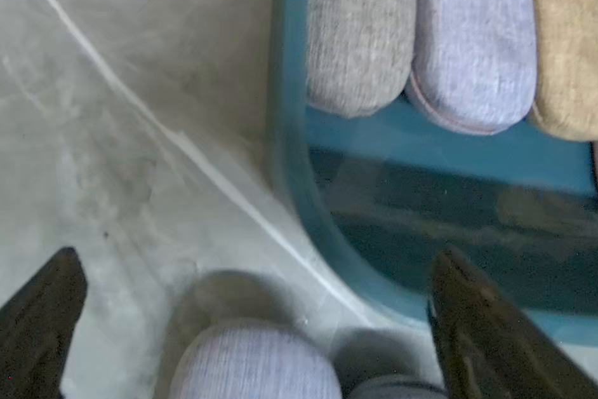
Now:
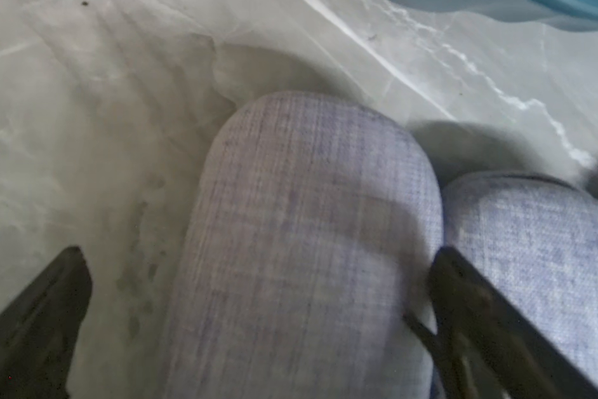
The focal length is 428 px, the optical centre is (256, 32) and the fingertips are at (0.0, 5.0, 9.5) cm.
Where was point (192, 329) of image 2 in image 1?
out of view
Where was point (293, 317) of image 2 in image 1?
out of view
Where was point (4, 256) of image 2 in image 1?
out of view
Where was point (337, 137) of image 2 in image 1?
[261, 363]
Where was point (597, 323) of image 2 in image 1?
out of view
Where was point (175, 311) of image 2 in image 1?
out of view
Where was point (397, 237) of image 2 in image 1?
out of view
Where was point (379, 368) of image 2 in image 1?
out of view
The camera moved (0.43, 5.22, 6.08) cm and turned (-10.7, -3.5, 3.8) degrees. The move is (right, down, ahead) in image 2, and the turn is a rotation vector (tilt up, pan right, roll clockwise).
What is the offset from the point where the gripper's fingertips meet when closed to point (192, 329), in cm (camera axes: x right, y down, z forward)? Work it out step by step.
Match in image 1: out of view, so can't triangulate
Depth by eye: about 8.7 cm
Right of the camera: about -1.3 cm
Down from the camera: about 5.7 cm
Offset = (right, down, depth) - fingertips = (-1.3, 5.7, 8.7) - (0.0, 5.0, 9.5) = (-1.3, 0.7, -0.8) cm
Between the fingers? yes
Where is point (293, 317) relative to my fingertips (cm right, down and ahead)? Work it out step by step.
Match in image 1: out of view, so can't triangulate
Depth by eye: about 8.6 cm
Right of the camera: about 0.8 cm
Down from the camera: about 5.4 cm
Offset = (right, down, depth) - fingertips = (0.8, 5.4, 8.6) - (0.0, 5.0, 9.5) = (0.8, 0.4, -0.9) cm
Between the fingers? yes
